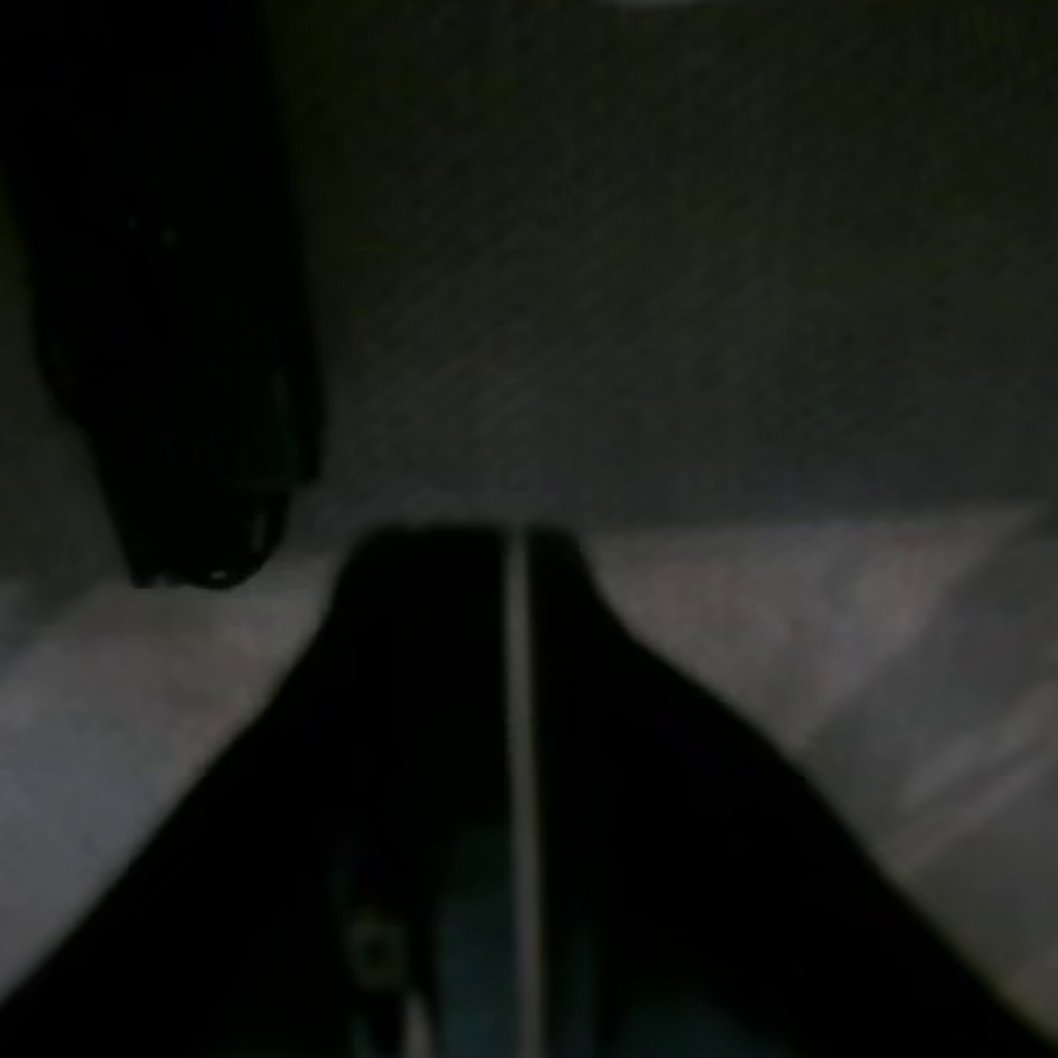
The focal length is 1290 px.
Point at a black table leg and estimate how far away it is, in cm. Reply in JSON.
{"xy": [167, 226], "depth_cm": 53.0}
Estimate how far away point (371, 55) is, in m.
0.522
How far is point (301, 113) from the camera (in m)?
0.536
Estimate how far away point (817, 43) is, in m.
0.528
